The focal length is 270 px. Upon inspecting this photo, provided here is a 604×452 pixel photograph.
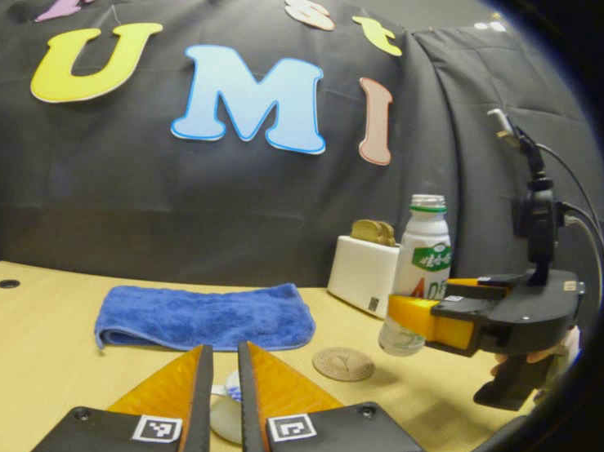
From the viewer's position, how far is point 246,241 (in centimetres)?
70.9

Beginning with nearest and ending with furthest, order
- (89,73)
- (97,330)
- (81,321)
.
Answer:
(97,330)
(81,321)
(89,73)

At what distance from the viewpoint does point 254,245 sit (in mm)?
721

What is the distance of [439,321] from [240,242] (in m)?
0.574

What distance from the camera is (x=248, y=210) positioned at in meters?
0.696

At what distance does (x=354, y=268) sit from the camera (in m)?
0.683

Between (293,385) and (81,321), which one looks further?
(81,321)

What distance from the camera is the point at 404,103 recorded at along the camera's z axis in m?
0.885

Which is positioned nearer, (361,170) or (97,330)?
(97,330)

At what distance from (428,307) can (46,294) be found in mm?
677

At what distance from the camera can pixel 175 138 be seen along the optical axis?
585 millimetres

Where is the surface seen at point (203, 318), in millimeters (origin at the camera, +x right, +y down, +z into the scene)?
(-154, 174, 385)

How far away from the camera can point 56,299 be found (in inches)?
13.42

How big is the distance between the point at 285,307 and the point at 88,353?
355mm

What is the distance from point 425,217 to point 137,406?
0.304 m

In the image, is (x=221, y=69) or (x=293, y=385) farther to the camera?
(x=221, y=69)

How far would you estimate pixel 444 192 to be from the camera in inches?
33.18

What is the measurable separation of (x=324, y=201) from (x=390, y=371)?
56.7 cm

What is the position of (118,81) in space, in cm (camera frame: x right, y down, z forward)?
(-44.1, -45.3, 47.0)

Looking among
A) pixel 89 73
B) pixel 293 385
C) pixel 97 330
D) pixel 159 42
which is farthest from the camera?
pixel 159 42

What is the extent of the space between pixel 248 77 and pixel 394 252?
25.57 inches

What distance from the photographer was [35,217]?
1.418ft

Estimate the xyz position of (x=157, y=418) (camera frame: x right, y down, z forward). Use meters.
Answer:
(-0.039, 0.071, 0.052)
